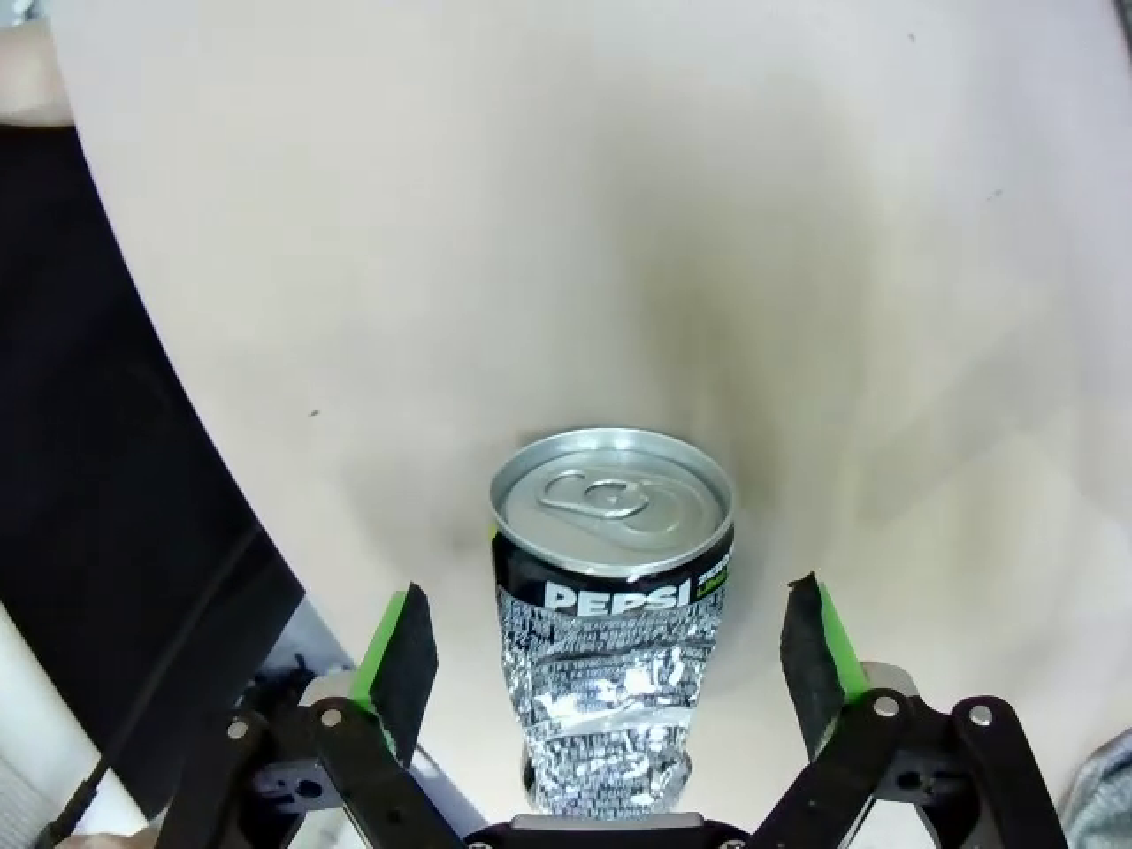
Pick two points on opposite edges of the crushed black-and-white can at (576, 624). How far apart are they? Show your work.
True size: about 4.5 cm
Edges: (499, 624), (718, 624)
Size in pixels = 718 - 499 = 219 px
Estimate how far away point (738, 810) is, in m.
0.217
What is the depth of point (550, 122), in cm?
12.1
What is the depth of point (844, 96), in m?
0.106
